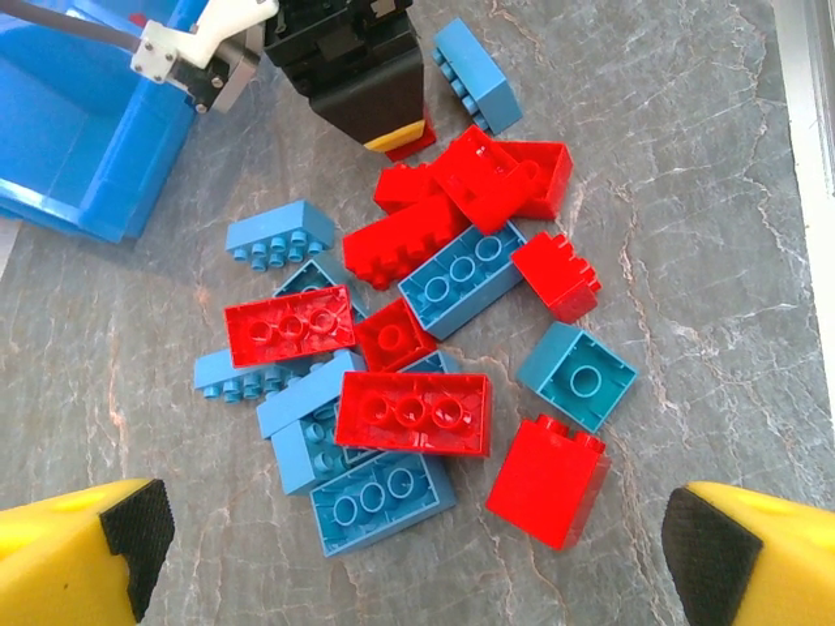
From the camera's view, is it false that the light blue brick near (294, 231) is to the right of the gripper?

yes

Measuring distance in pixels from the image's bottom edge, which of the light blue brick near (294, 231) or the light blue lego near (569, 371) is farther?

the light blue brick

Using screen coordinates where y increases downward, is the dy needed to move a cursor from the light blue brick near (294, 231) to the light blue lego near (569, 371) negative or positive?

positive

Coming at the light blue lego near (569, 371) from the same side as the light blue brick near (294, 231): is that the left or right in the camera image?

left

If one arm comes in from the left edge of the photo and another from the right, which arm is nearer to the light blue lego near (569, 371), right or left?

right

